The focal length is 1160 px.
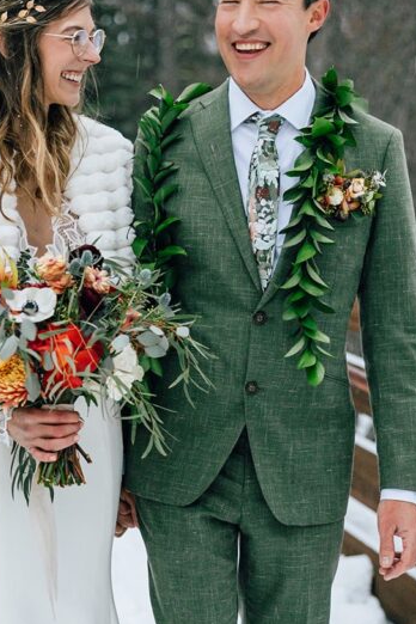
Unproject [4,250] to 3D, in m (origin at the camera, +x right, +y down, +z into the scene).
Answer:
(-0.44, -0.13, 2.51)

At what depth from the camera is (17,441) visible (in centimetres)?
244

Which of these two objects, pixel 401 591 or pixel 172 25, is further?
pixel 172 25

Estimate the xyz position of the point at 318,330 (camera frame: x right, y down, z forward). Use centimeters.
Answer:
(25, 4, 265)

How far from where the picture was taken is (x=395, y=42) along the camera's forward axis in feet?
36.3

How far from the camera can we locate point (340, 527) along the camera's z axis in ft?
9.16

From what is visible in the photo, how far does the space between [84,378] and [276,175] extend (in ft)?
2.35

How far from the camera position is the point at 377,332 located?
2780 millimetres

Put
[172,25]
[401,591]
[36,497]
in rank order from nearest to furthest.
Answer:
1. [36,497]
2. [401,591]
3. [172,25]

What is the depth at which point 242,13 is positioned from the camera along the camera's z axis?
2.64 m

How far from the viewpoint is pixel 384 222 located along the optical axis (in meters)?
2.73

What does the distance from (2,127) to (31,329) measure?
2.01ft

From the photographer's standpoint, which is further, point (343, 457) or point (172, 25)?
point (172, 25)

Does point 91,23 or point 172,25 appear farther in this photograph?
point 172,25

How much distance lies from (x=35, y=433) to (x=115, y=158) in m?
0.75

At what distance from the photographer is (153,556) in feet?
9.15

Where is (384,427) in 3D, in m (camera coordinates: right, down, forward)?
(0.42, 0.28, 2.80)

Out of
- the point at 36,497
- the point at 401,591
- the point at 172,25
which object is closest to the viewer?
the point at 36,497

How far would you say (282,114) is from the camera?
277 centimetres

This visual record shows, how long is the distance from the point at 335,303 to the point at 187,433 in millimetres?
459

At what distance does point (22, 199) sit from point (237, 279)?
1.72 feet

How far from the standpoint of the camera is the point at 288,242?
2.64 m

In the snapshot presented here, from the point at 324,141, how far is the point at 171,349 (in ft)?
1.94
